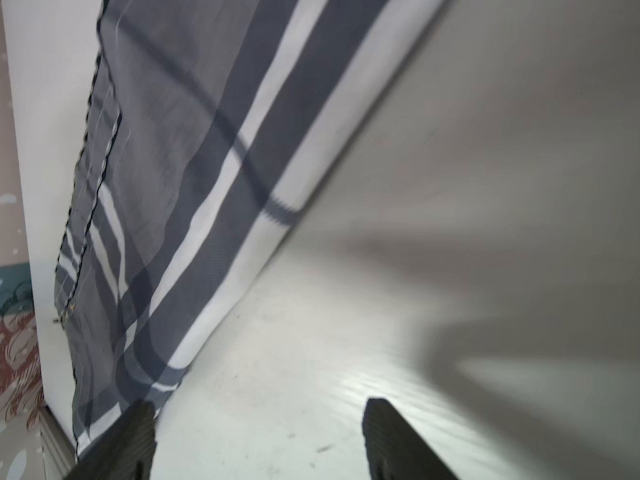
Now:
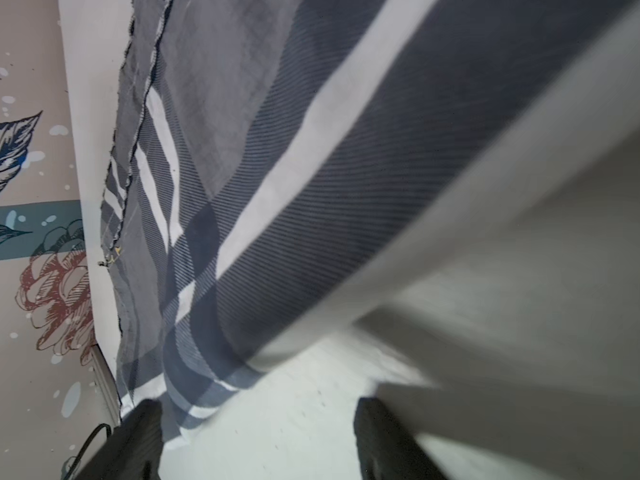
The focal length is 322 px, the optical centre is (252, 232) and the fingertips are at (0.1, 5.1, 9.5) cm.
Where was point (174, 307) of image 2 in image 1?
[123, 341]
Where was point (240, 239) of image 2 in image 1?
[162, 290]
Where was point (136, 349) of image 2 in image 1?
[91, 391]
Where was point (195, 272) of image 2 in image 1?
[137, 315]
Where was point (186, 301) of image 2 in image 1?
[131, 334]
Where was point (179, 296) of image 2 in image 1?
[126, 332]
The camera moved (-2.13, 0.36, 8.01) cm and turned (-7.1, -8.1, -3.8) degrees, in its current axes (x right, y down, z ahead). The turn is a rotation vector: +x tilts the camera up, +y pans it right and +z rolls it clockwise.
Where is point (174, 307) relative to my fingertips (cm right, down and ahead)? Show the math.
Same point in image 1: (123, 341)
Lens distortion: small, but non-square pixels can throw off triangulation
Depth by eye ≈ 17.0 cm
Right of the camera ≈ -4.1 cm
Down from the camera ≈ 3.7 cm
Offset = (right, down, depth) - fingertips = (-4.1, 3.7, 17.0) - (0.1, 5.1, 9.5) = (-4.2, -1.4, 7.5) cm
Between the fingers? no
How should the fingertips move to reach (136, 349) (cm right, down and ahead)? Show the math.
Same point in image 1: (91, 391)
Lens distortion: small, but non-square pixels can throw off triangulation
Depth by eye ≈ 27.8 cm
Right of the camera ≈ -10.1 cm
Down from the camera ≈ 9.4 cm
Offset = (right, down, depth) - fingertips = (-10.1, 9.4, 27.8) - (0.1, 5.1, 9.5) = (-10.2, 4.3, 18.3) cm
Between the fingers? no
